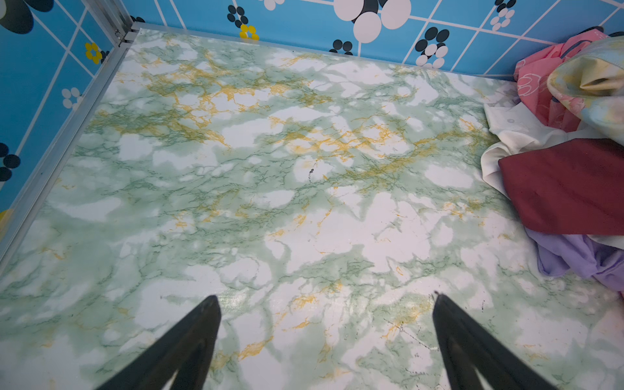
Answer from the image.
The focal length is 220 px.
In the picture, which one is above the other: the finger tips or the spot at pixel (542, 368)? the finger tips
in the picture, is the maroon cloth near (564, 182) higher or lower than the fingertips higher
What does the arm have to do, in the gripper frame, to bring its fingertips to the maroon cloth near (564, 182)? 36.6 centimetres right, 6.1 centimetres down, 22.8 centimetres forward
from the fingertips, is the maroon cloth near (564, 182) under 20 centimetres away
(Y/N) N
